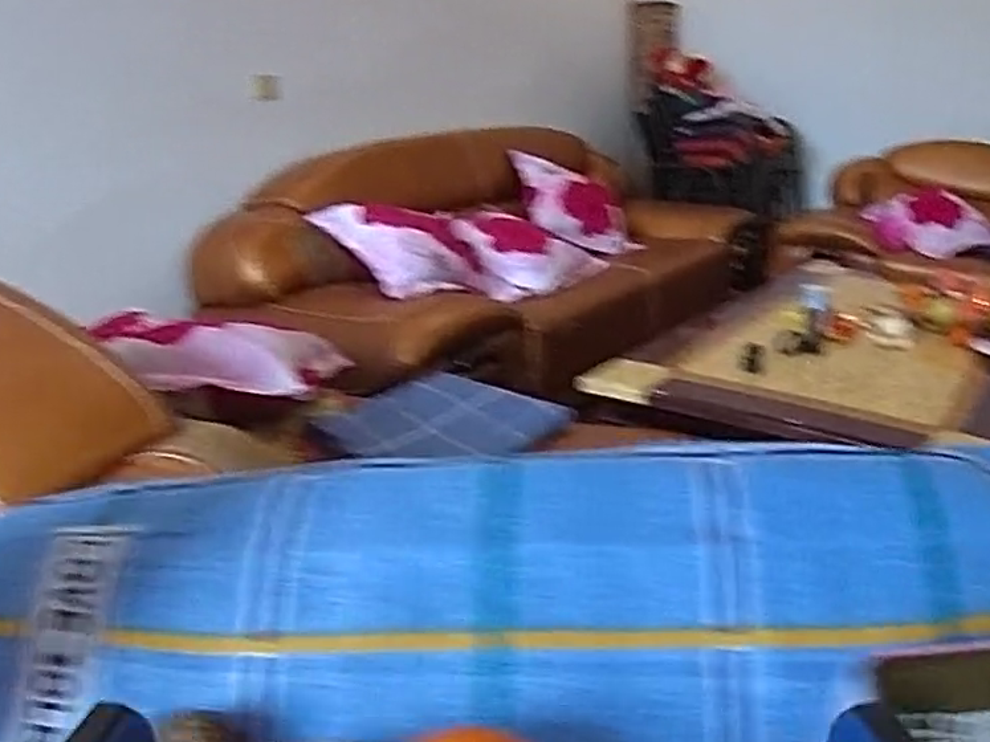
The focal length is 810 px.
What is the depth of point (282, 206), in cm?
231.0
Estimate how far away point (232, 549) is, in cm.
28.3
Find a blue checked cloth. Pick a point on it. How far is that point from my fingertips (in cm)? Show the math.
Where the fingertips would meet: pixel (483, 691), depth ≈ 13.1 cm
Blue checked cloth: pixel (432, 414), depth ≈ 139.8 cm
Forward = object depth − fingertip depth = 139.8 − 13.1 = 126.7 cm
Right of the fingertips ≈ -9.0 cm
Down from the fingertips ≈ -14.9 cm
Total distance = √(forward² + right² + down²) = √(126.7² + (-9.0)² + (-14.9)²) = 127.9 cm
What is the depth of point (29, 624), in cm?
26.6
